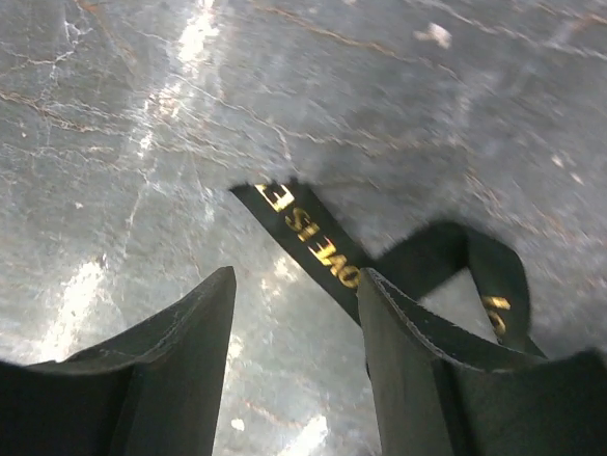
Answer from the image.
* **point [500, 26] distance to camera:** 13.2 centimetres
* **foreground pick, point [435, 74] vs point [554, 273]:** Point [435, 74]
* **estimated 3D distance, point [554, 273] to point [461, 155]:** 6.6 centimetres
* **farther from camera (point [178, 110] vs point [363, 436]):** Point [363, 436]
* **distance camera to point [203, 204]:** 16.6 centimetres
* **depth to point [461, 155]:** 15.0 centimetres
